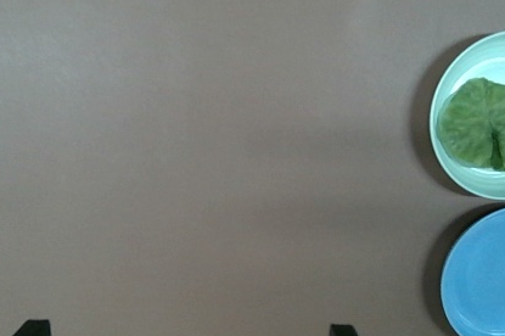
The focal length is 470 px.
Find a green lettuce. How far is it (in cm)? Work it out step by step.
Pixel: (486, 123)
Edge pixels: (491, 168), (504, 85)
Apparent size = sqrt((504 - 491)^2 + (168 - 85)^2) = 84 px
True size: about 10.1 cm
Depth = focal length * true size / apparent size = 470 * 10.1 / 84 = 56.5 cm
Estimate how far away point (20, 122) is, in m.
0.553
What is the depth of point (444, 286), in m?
0.589
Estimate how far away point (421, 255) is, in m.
0.601
